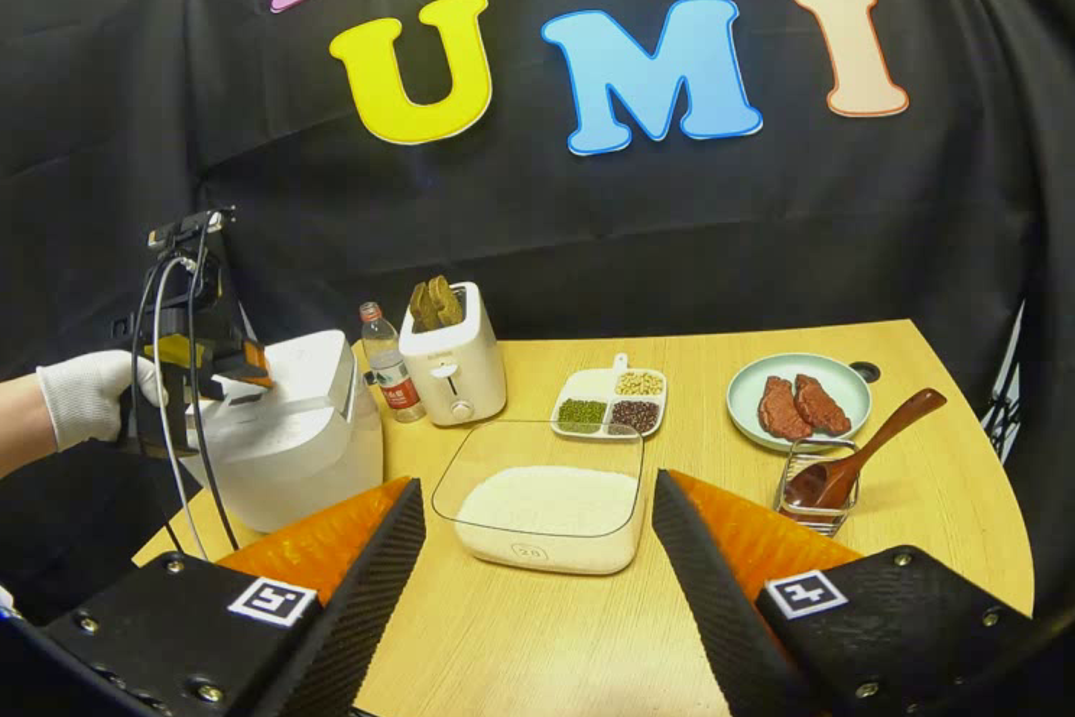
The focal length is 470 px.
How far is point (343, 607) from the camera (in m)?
0.070
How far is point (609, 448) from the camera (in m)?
0.566
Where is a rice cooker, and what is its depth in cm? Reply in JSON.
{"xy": [298, 443], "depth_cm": 43.0}
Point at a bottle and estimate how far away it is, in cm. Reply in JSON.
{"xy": [389, 376], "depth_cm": 66.7}
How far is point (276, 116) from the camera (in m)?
0.838
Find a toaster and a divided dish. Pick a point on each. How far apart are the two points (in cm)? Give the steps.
Toaster: at (460, 365), depth ≈ 62.8 cm
Divided dish: at (609, 406), depth ≈ 64.0 cm
Difference in the image plane ≈ 22.1 cm
Depth difference = 64.0 - 62.8 = 1.2 cm
Distance = √(difference in the image plane² + depth difference²) = √(22.1² + 1.2²) = 22.1 cm
